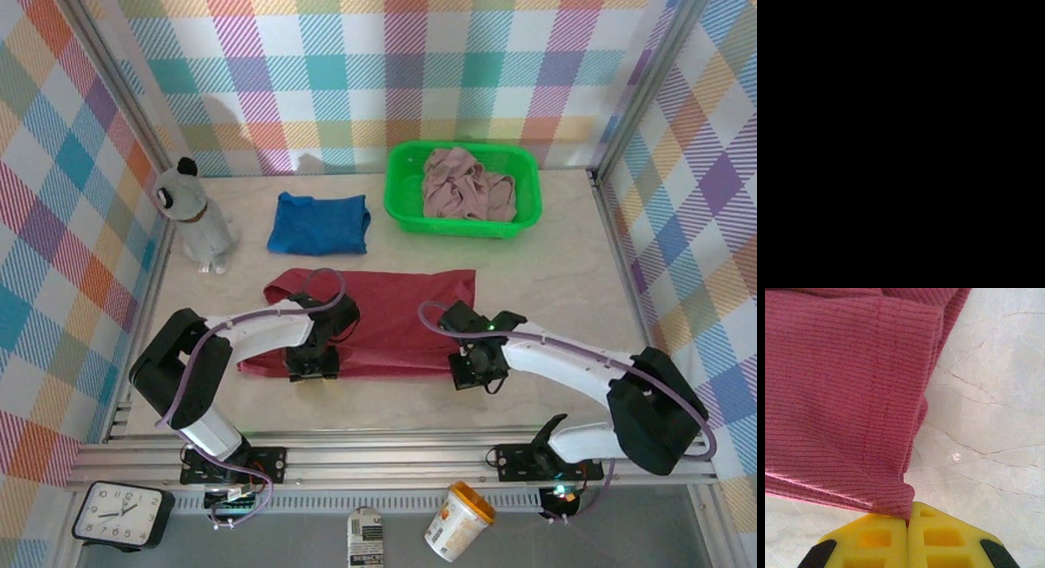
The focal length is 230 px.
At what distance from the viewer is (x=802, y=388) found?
77 mm

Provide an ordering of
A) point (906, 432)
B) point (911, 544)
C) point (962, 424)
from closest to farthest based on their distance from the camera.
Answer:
1. point (911, 544)
2. point (906, 432)
3. point (962, 424)

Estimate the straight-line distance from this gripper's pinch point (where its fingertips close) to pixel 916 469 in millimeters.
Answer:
26

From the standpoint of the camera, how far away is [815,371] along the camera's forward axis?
77 millimetres

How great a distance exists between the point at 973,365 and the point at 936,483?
2.32 inches

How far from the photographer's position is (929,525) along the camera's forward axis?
71 mm

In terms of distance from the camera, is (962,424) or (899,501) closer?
(899,501)

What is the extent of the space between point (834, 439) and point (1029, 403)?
3.30 inches

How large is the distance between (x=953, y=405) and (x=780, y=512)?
0.11 m

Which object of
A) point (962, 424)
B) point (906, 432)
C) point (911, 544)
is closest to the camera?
point (911, 544)

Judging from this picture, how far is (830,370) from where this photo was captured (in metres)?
0.08

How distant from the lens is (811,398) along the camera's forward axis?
7.8 cm

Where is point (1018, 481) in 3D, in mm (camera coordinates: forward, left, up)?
(116, -57, -27)

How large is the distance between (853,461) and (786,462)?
21 mm

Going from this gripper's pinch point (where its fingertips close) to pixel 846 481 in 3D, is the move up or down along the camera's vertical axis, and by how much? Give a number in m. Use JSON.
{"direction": "up", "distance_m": 0.018}

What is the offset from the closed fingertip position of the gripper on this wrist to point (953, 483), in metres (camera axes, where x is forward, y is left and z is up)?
(0.023, -0.024, 0.007)

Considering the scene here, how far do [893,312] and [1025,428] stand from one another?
7.8 cm

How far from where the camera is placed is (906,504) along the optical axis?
0.250ft

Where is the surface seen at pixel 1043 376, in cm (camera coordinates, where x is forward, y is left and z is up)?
(9.7, -5.9, 2.2)

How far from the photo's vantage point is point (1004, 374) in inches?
3.81

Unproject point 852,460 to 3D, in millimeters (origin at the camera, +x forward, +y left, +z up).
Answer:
(81, 18, -11)

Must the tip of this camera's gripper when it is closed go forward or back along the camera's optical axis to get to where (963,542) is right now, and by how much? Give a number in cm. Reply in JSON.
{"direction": "back", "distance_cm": 3.1}

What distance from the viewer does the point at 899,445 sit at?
83mm

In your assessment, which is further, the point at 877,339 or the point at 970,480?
the point at 970,480

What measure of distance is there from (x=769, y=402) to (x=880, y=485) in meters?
0.05

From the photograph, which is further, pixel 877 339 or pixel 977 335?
pixel 977 335

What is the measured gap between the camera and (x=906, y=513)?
0.253 feet
